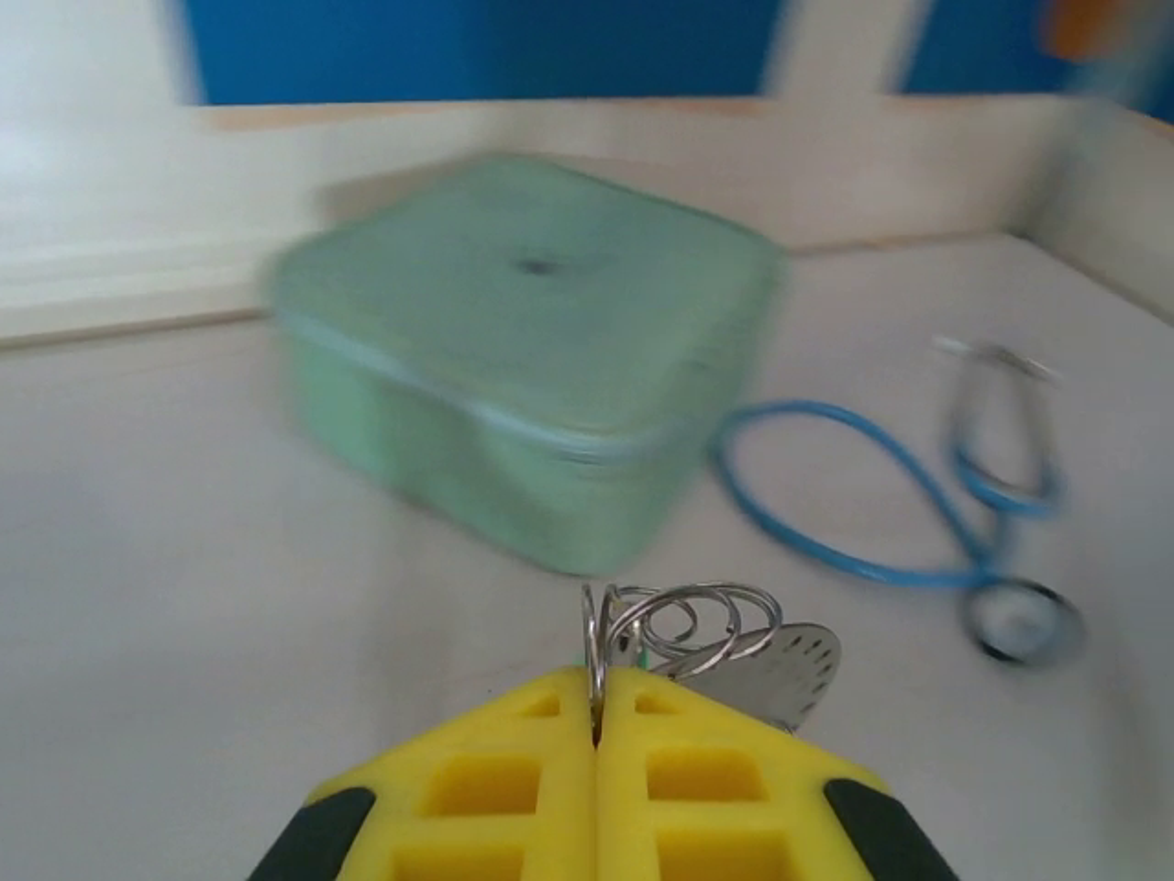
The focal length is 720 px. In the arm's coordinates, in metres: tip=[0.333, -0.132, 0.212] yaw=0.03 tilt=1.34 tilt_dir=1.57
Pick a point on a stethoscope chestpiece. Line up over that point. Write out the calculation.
Stethoscope chestpiece: at (1017, 619)
Spot straight below the gripper: below the picture
Error right in the picture ≈ 0.234 m
Error up in the picture ≈ 0.171 m
Picture right, in the arm's axes = (cos(yaw), sin(yaw)) = (cos(0.03), sin(0.03)) = (1.000, 0.030)
Picture up, in the arm's axes = (-sin(yaw), cos(yaw)) = (-0.030, 1.000)
Move = error right · picture right + error up · picture up = 0.234 · (1.000, 0.030) + 0.171 · (-0.030, 1.000) = (0.229, 0.178) m
Target = tip + move = (0.333, -0.132) + (0.229, 0.178) = (0.562, 0.046) m
Length of the move = √(0.229² + 0.178²) = 0.290 m
Lined up before the move (within 0.02 m)? 0.290 ≥ 0.02, so no
